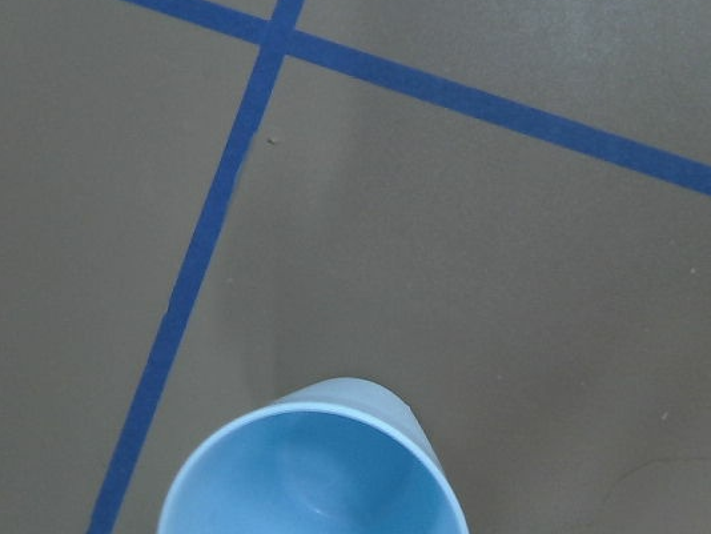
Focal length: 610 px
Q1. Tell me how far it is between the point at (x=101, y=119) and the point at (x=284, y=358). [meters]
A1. 0.118 meters

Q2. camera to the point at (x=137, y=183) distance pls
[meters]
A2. 0.239 meters

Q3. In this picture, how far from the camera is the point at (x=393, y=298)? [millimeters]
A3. 230 millimeters

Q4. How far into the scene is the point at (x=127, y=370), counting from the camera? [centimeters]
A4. 24.2 centimeters

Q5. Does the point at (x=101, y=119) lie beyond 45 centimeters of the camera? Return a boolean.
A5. False

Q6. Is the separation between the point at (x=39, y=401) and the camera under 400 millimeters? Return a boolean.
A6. True

